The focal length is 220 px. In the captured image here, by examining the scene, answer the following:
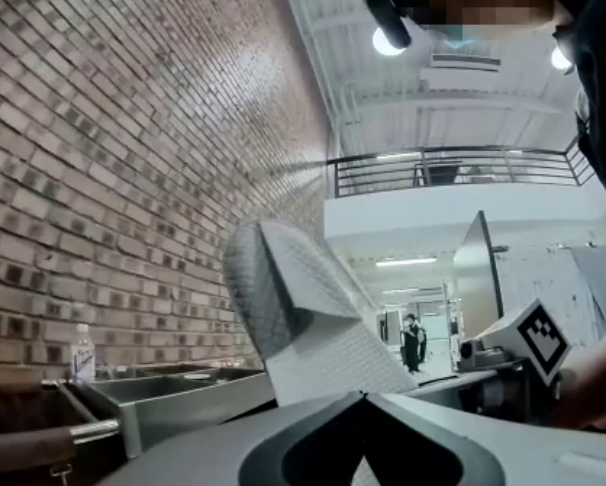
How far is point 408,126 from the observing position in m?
4.48

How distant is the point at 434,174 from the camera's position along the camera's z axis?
2966mm

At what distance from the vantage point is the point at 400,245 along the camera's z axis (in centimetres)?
329.4

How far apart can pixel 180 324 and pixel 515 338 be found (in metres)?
1.05

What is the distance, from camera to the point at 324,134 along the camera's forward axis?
151.41 inches

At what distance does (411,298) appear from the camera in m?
4.90

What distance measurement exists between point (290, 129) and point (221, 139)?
4.203 feet

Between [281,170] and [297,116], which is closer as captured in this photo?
[281,170]

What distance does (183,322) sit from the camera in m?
0.88

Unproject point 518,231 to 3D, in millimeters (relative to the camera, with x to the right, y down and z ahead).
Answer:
(3121, -349, 2305)

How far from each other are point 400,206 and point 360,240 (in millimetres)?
749

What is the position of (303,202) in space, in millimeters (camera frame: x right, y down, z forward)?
(2, -451, 2504)

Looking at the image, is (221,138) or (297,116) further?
(297,116)

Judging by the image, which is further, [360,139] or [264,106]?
[360,139]

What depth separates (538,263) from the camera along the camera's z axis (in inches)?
53.06

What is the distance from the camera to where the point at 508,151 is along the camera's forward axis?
8.812 ft

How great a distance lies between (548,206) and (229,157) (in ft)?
12.98
